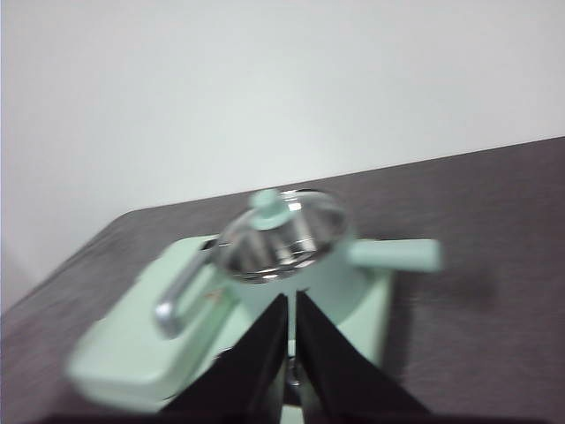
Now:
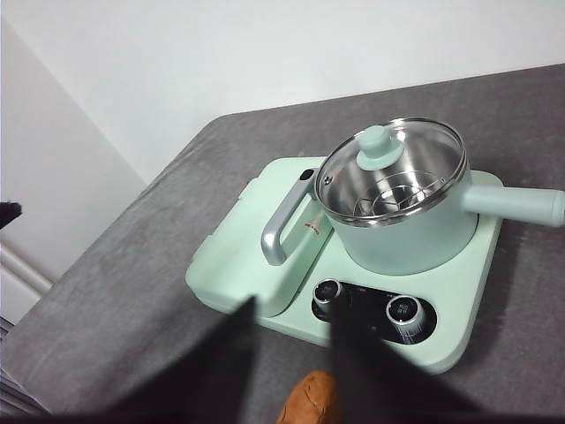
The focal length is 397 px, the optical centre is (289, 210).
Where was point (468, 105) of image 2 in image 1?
[360, 193]
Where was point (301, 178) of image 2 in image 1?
[202, 248]
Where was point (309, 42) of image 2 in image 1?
[219, 141]
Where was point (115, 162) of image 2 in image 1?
[5, 265]
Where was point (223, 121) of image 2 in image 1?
[132, 215]
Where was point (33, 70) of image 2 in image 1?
out of view
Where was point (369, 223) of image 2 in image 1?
[266, 277]
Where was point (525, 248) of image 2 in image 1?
[418, 308]
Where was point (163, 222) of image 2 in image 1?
[50, 319]
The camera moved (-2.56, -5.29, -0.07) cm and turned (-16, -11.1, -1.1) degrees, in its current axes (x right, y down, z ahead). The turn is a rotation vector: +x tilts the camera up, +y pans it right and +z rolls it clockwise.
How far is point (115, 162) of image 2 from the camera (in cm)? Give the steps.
In image 1: (5, 265)
Lens distortion: small
Without the rotation = (5, 265) rotated by (16, 11.1, 1.1) degrees = (108, 149)
Disparity in y = 149 - 162 = -13 px
Pixels from centre = 149 - 210 = -61 px
Depth = (focal length · move down - pixels from centre · move ahead) / disparity = (397 · (-5.29) - (-61) · (-0.07)) / (-13) = (-2100.13 - 4.27) / (-13) = -2104.4 / (-13) = 161.9 cm
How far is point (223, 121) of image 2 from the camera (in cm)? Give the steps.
In image 1: (132, 215)
Lens distortion: small
Without the rotation = (132, 215) rotated by (16, 11.1, 1.1) degrees = (213, 102)
Disparity in y = 102 - 121 = -19 px
Pixels from centre = 102 - 210 = -108 px
Depth = (focal length · move down - pixels from centre · move ahead) / disparity = (397 · (-5.29) - (-108) · (-0.07)) / (-19) = (-2100.13 - 7.56) / (-19) = -2107.69 / (-19) = 110.9 cm
